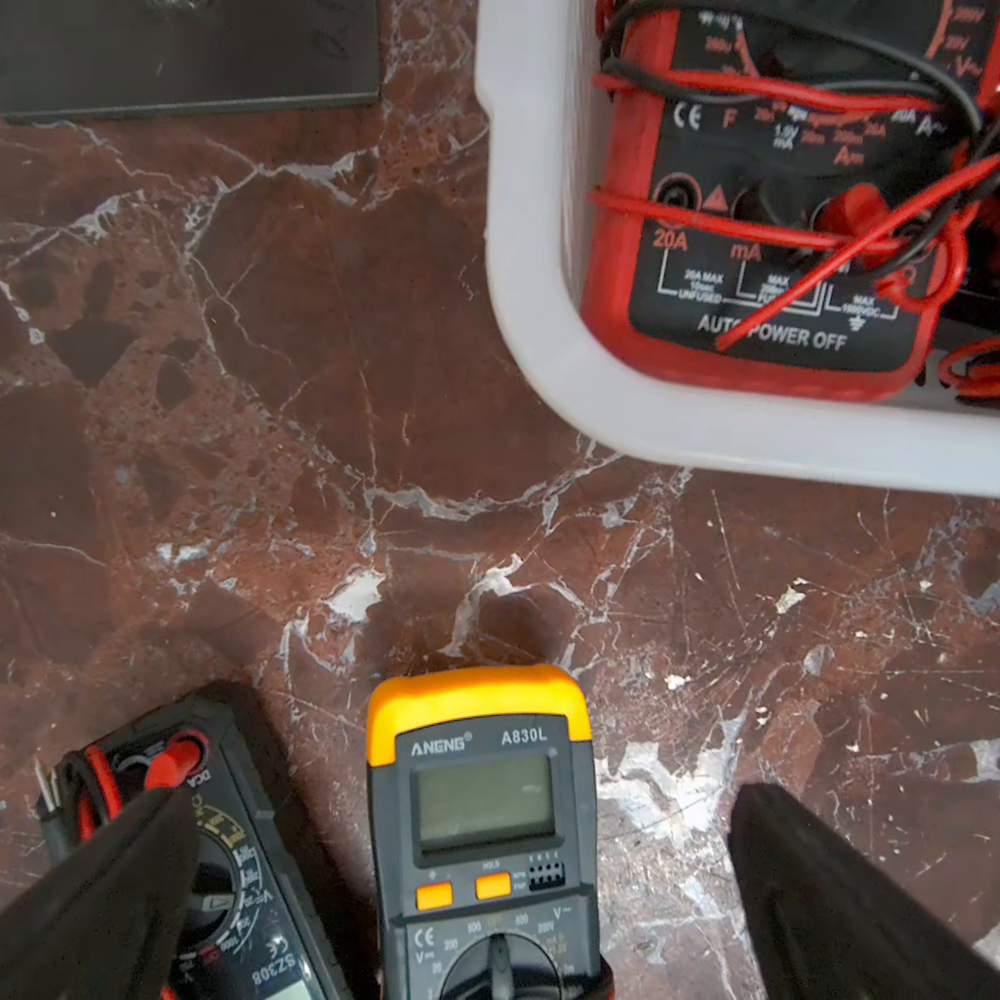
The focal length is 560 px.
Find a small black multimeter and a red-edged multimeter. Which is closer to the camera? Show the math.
Small black multimeter: pixel (478, 737), depth ≈ 16.7 cm
Red-edged multimeter: pixel (757, 161), depth ≈ 13.1 cm
Depths: 13.1 < 16.7
Closer: red-edged multimeter
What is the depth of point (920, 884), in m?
0.201
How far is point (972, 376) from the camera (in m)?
0.151
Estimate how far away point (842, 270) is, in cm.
13.4
